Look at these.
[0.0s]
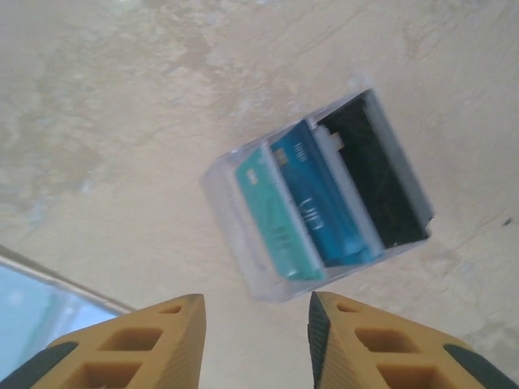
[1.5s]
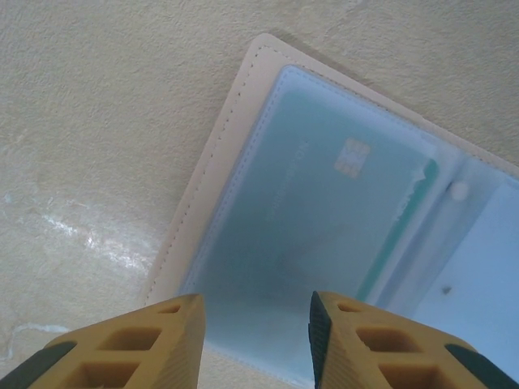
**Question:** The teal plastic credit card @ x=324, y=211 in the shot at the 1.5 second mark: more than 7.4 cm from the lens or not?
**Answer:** Yep

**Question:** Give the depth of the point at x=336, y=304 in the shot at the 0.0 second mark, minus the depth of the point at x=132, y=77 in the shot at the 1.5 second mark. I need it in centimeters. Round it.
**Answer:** -2 cm

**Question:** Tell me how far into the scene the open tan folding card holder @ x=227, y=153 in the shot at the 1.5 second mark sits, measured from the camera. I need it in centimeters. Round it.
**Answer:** 11 cm

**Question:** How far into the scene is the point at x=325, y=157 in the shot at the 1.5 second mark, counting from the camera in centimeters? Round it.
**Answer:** 10 cm

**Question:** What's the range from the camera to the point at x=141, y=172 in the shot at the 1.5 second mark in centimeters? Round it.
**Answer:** 11 cm

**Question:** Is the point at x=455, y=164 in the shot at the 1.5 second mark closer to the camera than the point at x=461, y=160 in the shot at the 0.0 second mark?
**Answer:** Yep

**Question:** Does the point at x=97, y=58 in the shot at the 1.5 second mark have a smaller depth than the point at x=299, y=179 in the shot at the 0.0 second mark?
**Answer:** Yep

